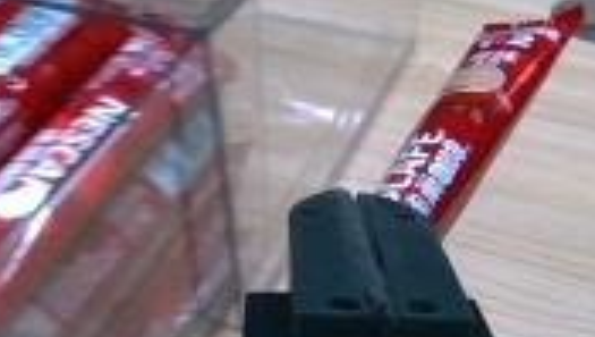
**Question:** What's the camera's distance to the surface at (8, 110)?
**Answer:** 6.6 inches

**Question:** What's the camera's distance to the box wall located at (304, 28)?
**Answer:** 8.7 inches

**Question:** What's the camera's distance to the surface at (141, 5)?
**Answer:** 7.1 inches

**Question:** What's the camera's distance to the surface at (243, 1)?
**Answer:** 7.0 inches

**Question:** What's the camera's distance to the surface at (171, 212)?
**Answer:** 7.2 inches

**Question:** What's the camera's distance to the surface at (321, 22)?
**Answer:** 9.2 inches

